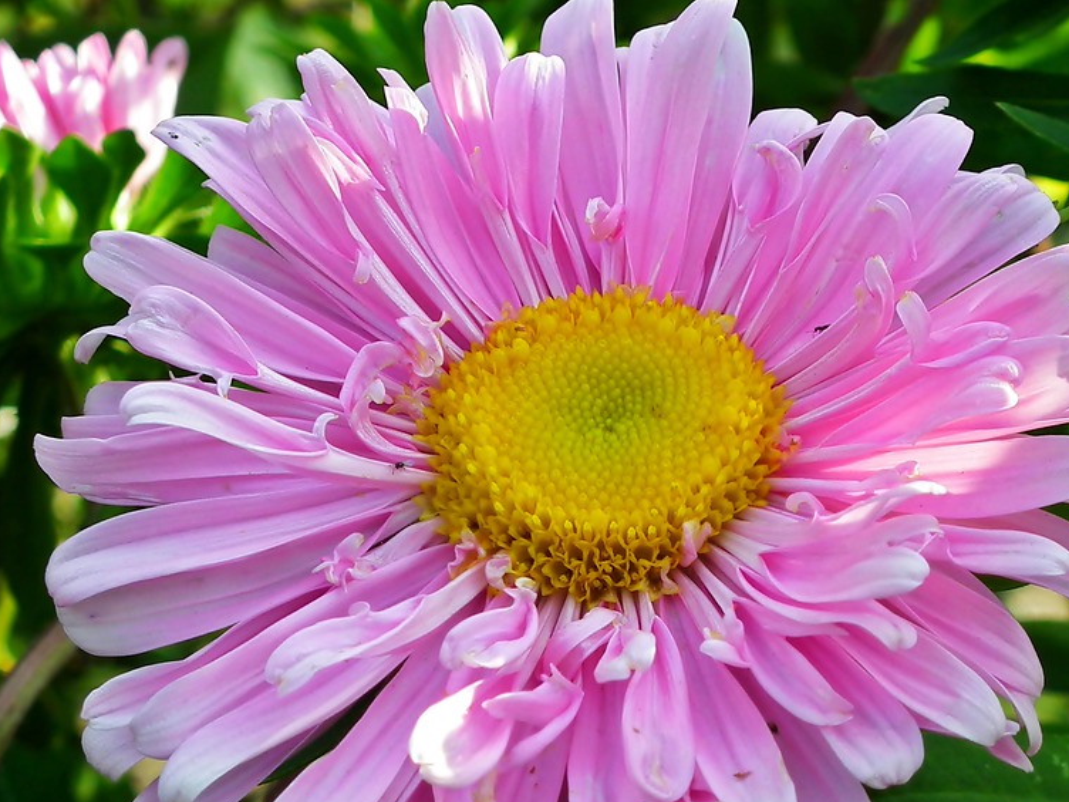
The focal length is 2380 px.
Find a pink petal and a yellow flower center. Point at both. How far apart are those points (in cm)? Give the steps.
Pink petal: pixel (346, 777), depth ≈ 16.3 cm
Yellow flower center: pixel (600, 438), depth ≈ 19.0 cm
Gap across the image ≈ 3.0 cm
Depth gap = 19.0 - 16.3 = 2.7 cm
Distance = √(gap across the image² + depth gap²) = √(3.0² + 2.7²) = 4.0 cm
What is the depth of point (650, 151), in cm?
18.3
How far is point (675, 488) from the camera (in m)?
0.18
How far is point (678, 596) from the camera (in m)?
0.18
